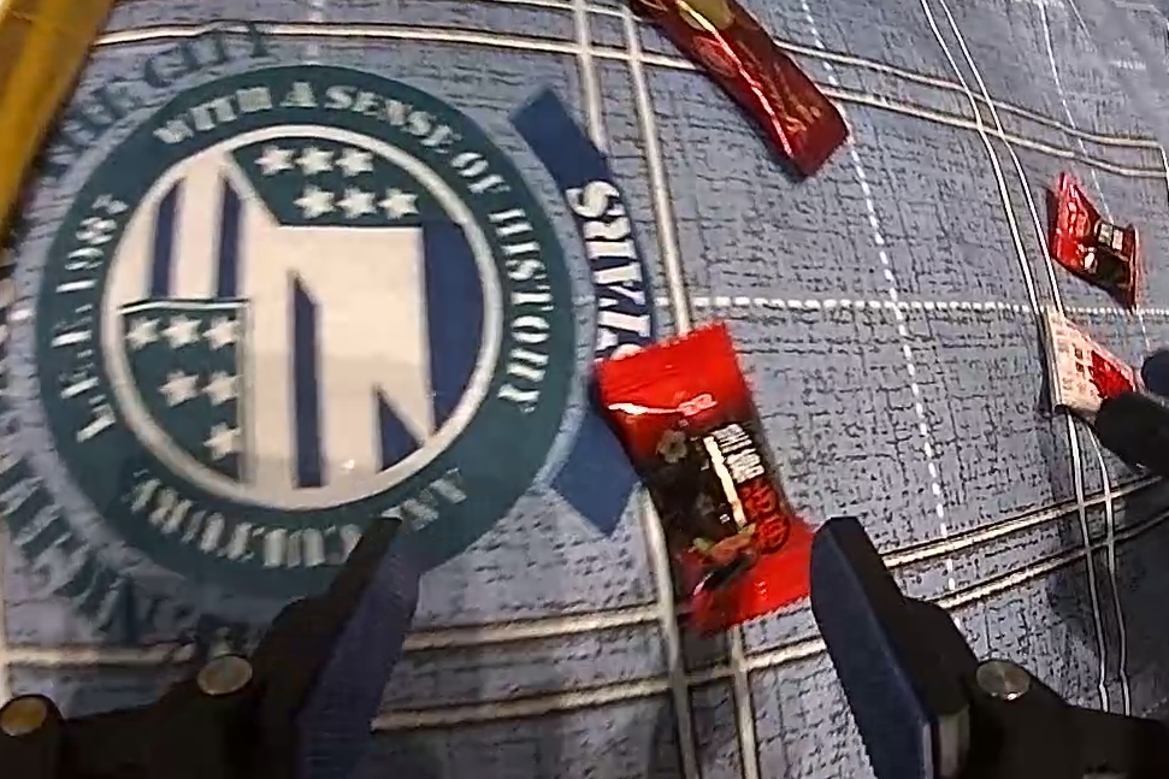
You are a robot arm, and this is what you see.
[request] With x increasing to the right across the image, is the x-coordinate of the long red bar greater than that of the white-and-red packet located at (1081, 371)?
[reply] No
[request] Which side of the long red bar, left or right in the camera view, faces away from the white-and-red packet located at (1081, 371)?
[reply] Left
